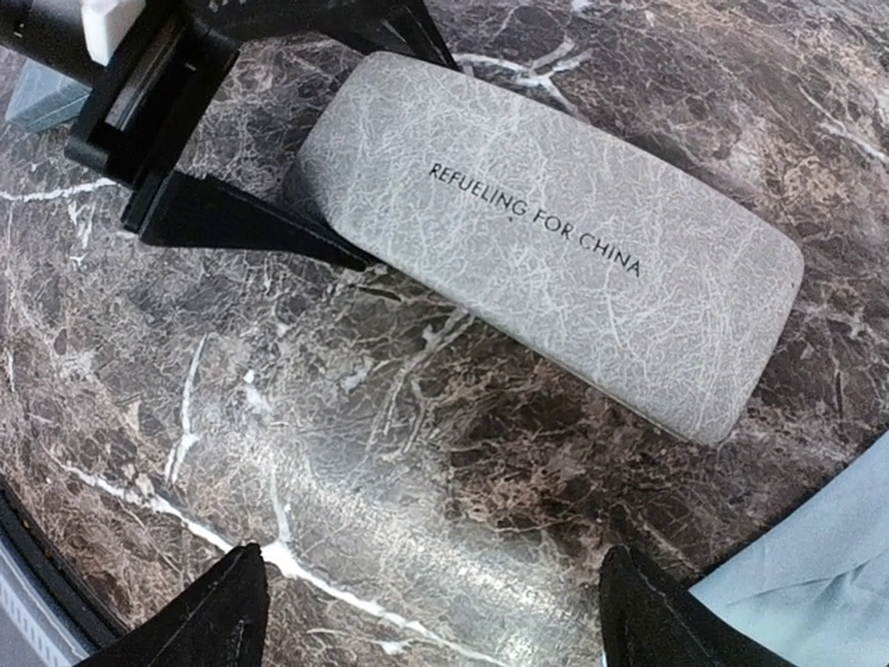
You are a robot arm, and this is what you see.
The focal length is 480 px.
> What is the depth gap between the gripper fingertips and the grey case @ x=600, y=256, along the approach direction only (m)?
about 0.056 meters
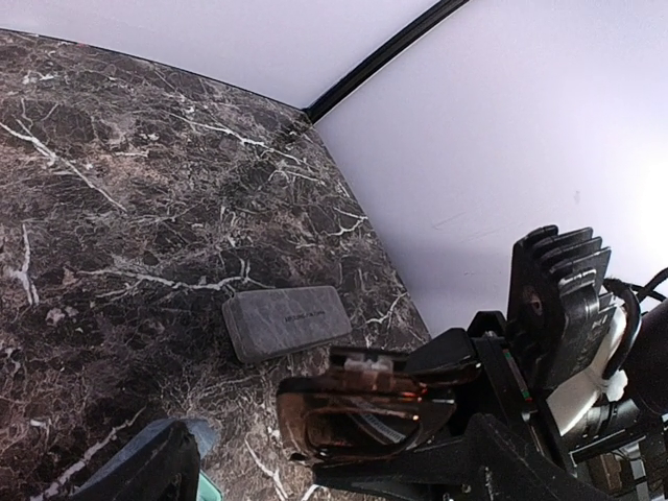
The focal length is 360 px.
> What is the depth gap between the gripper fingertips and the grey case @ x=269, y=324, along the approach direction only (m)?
about 0.218 meters
